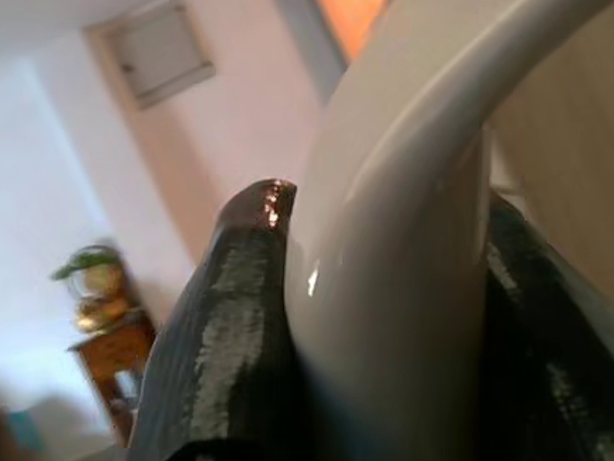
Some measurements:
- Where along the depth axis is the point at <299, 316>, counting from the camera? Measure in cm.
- 6.1 centimeters
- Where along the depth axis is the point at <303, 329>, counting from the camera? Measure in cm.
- 6.1 centimeters
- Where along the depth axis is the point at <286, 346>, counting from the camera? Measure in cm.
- 6.2 centimeters
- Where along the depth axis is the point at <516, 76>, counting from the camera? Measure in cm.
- 7.6 centimeters
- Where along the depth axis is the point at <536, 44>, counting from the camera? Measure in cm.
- 7.2 centimeters
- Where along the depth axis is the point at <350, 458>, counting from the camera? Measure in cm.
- 6.5 centimeters
